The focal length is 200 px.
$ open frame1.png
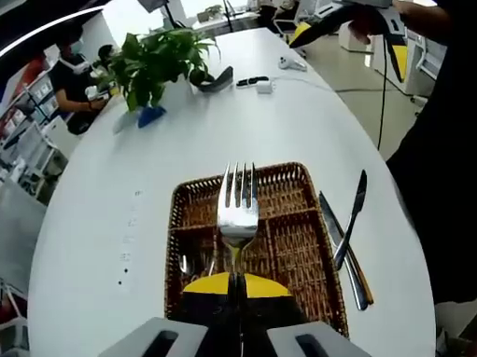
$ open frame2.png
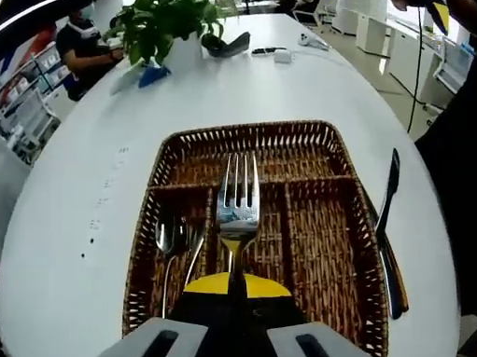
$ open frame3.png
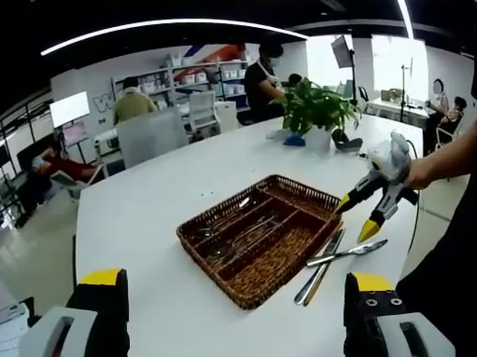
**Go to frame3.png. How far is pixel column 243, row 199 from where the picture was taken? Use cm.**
56.1 cm

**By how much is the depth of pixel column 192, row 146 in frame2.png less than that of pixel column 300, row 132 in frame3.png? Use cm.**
55.4 cm

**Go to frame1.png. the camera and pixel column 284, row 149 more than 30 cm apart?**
yes

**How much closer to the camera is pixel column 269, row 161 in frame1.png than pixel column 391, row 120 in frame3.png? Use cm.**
95.5 cm

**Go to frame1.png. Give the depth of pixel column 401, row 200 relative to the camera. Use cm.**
29.5 cm

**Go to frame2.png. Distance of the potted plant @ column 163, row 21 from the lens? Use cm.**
36.4 cm

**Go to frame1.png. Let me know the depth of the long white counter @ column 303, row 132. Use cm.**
45.9 cm

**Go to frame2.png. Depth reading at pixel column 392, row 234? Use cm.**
19.3 cm

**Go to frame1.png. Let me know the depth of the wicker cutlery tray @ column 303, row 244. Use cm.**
29.9 cm

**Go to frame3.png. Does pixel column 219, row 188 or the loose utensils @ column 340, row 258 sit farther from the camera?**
pixel column 219, row 188

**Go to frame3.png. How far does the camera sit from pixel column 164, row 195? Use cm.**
68.2 cm

